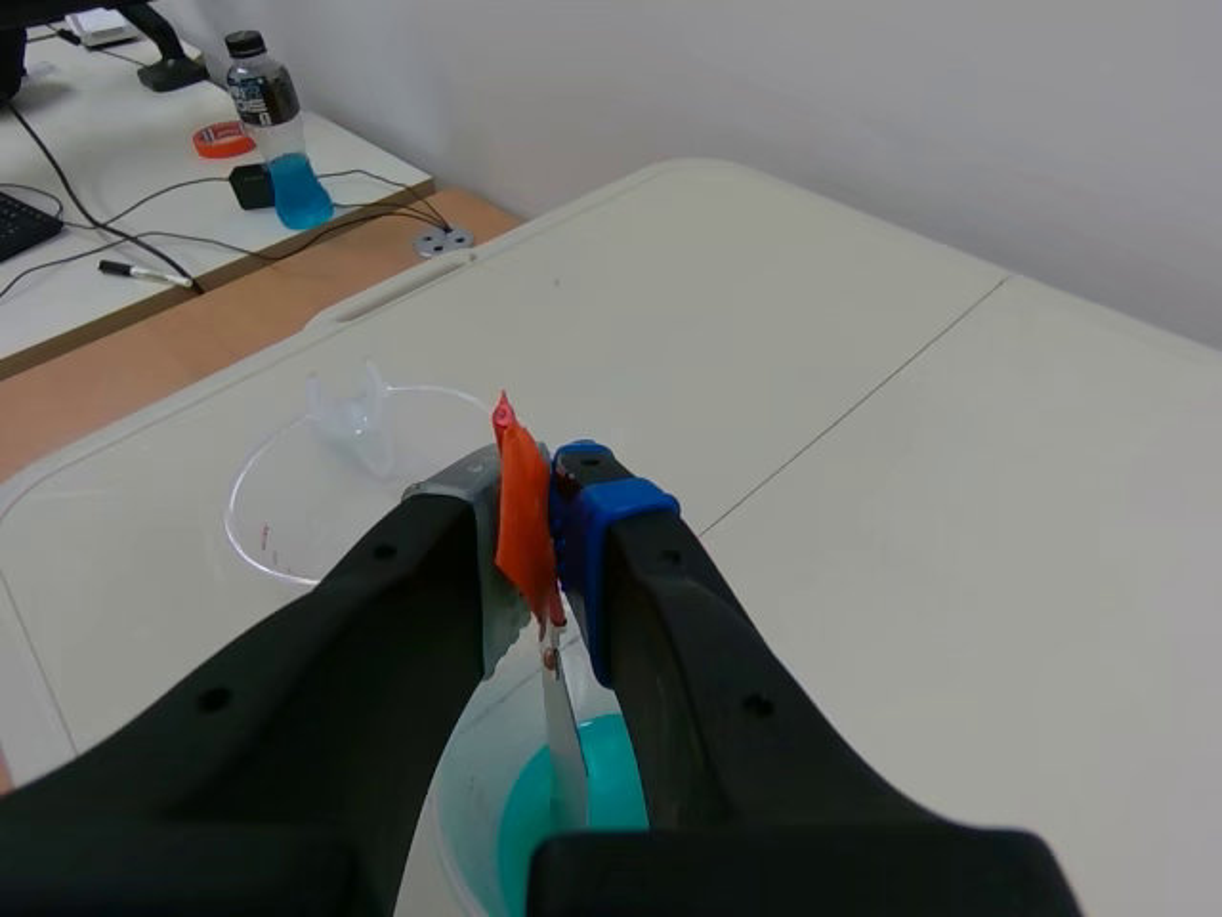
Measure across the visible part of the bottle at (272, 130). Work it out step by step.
True size ≈ 6.3 cm
Edges: (252, 138), (301, 119)
Apparent size = sqrt((301 - 252)^2 + (138 - 119)^2) = 53 px
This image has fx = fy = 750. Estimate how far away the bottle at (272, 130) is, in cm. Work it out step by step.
Depth = focal length * true size / apparent size = 750 * 6.3 / 53 = 89.2 cm
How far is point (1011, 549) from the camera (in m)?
0.33
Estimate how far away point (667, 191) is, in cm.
55.5
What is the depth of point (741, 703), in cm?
6.6
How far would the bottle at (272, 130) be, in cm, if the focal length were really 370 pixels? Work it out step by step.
Depth = focal length * true size / apparent size = 370 * 6.3 / 53 = 44.0 cm
